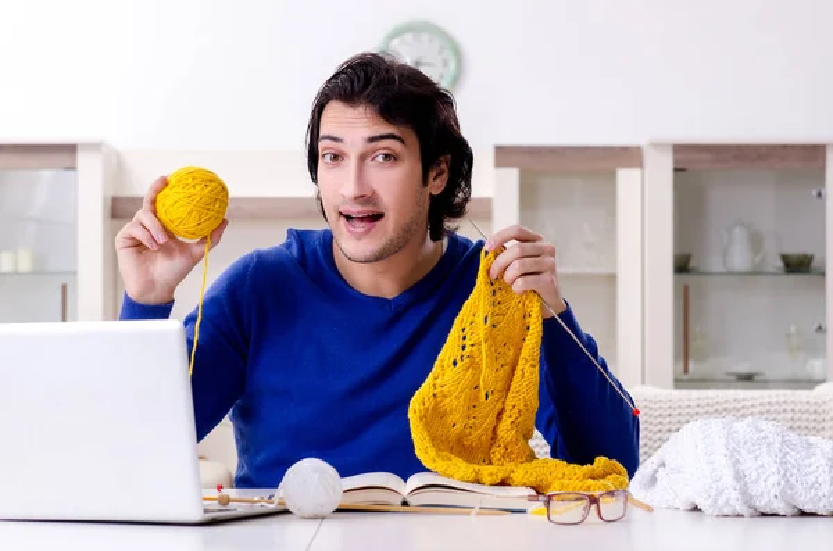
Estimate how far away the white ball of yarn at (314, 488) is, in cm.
220.4
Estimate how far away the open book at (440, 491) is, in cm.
230.4
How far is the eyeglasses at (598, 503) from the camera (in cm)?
223.5
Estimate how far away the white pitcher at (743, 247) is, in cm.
593.1
